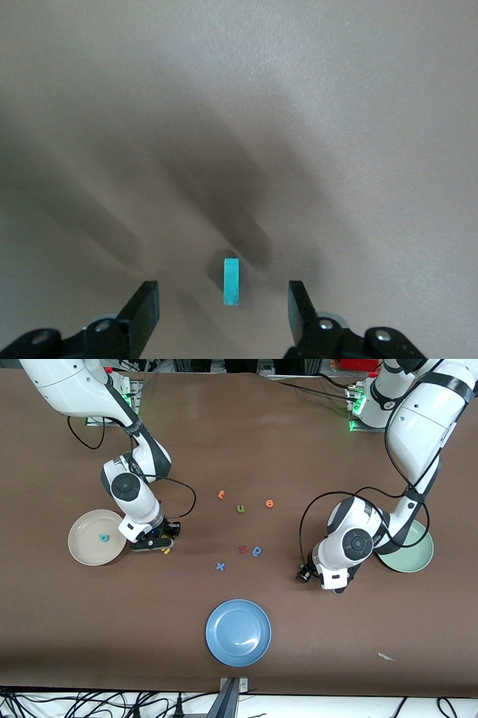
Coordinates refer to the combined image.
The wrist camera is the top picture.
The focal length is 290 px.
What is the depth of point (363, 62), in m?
0.139
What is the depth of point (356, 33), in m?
0.136
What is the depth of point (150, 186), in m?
0.156
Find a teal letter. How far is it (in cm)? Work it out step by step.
Location: (232, 281)
Edges: (231, 258), (231, 305)
Size in the image = 305 - 258 = 47 px
Physical size: about 2.6 cm
Depth = focal length * physical size / size in the image = 290 * 2.6 / 47 = 16.0 cm
